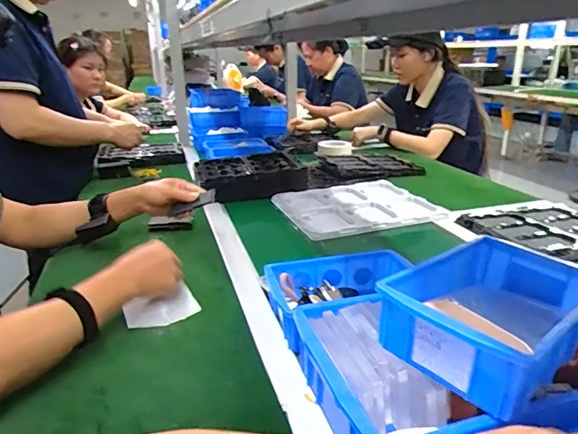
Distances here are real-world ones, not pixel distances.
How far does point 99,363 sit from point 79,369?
0.073 ft

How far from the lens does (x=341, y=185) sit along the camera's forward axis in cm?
124.1

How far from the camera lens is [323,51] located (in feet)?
8.859

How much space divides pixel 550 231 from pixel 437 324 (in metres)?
0.658

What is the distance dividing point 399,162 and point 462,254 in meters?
1.048

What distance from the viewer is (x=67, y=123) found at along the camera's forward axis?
1147 mm

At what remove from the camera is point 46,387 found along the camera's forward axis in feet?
1.608

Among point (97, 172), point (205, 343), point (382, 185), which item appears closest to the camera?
point (205, 343)

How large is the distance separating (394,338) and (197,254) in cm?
53.7

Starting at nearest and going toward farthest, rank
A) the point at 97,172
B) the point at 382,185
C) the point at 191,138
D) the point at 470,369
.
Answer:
the point at 470,369 < the point at 382,185 < the point at 97,172 < the point at 191,138

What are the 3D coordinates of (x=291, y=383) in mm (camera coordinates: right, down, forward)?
(4, 302, 821)

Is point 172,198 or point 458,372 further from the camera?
point 172,198

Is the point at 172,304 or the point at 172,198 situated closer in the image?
the point at 172,304

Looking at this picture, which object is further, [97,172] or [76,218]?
[97,172]

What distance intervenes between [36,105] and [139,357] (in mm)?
793

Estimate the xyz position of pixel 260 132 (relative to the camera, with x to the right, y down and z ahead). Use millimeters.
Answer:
(-119, -355, 1906)

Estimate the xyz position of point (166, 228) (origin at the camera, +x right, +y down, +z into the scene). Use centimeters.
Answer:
(-25.8, 2.3, 95.6)

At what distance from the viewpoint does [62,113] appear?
114.5cm

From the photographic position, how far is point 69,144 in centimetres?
115.9

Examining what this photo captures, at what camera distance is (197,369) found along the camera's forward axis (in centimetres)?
55.7

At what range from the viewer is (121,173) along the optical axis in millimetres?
1410

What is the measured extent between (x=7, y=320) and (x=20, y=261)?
0.459 metres

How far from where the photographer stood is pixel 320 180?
4.295ft
